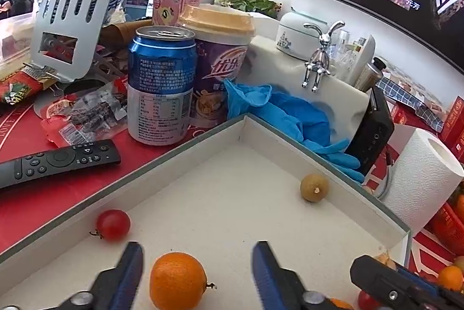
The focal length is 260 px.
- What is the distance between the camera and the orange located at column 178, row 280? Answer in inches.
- about 4.9in
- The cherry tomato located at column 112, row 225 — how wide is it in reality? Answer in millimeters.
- about 23mm
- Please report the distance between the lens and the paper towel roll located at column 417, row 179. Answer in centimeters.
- about 18.6cm
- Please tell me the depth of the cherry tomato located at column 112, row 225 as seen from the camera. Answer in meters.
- about 0.162m
